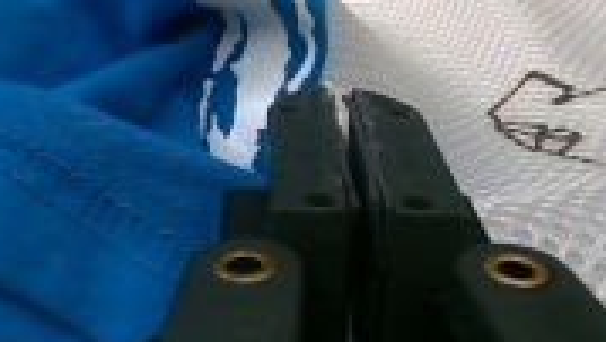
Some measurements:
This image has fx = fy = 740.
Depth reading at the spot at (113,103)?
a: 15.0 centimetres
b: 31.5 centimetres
a
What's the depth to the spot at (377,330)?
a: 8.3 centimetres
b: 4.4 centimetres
a
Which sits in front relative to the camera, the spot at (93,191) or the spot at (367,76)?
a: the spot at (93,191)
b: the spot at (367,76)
a
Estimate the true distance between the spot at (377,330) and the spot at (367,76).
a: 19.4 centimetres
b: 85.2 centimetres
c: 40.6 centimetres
a
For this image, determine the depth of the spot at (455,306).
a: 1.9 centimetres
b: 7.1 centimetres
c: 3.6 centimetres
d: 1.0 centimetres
b
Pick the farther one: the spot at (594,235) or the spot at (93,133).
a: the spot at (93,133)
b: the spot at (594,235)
b
